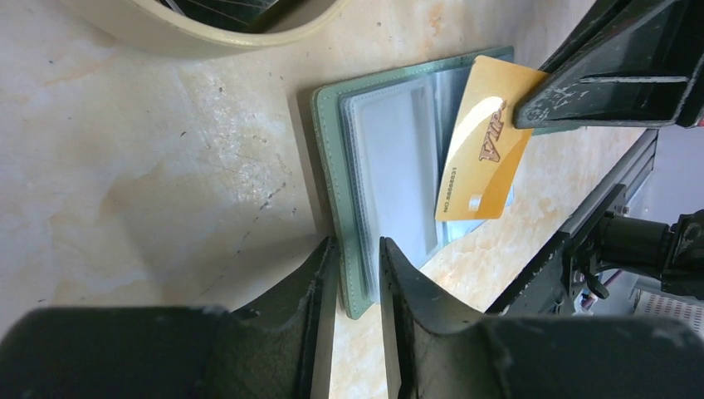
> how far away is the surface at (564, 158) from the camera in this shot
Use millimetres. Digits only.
330
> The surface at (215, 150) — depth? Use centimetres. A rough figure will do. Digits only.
12
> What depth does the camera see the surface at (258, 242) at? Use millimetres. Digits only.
132
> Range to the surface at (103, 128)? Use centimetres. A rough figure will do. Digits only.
9
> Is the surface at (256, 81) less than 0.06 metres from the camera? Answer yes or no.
no
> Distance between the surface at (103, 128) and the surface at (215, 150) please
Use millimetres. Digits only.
30
